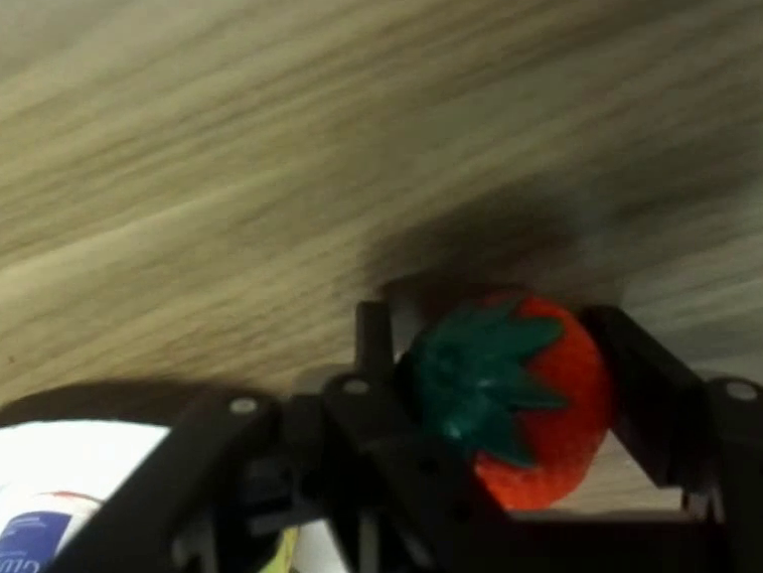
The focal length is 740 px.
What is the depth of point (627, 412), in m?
0.146
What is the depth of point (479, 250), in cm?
16.3
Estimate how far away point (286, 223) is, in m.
0.165
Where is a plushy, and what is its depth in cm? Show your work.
Location: (533, 393)
Endpoints: (444, 316), (590, 464)
Span in pixels = √((590 − 444)² + (464 − 316)²) = 208 px
Real span ≈ 3.9 cm
Depth = focal length × real span ÷ span in pixels = 740 × 3.9 ÷ 208 = 13.9 cm
